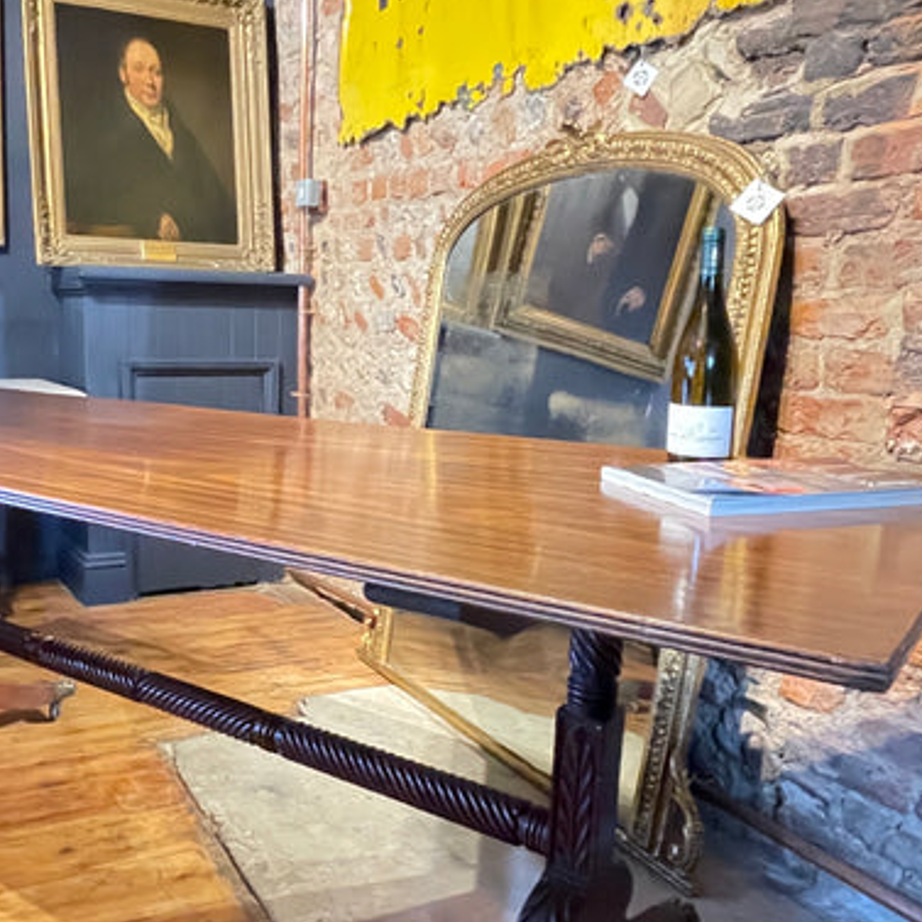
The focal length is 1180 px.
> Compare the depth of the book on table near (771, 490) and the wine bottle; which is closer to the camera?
the book on table
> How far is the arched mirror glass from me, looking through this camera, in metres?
approximately 2.19 meters
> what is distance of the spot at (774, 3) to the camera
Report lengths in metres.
approximately 1.84 meters
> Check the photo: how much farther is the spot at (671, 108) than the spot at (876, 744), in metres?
approximately 0.32 meters
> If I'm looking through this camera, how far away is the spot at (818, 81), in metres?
approximately 1.79 meters
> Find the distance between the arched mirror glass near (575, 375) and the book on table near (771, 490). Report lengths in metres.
approximately 1.10 meters
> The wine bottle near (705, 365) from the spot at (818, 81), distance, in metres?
approximately 0.53 meters
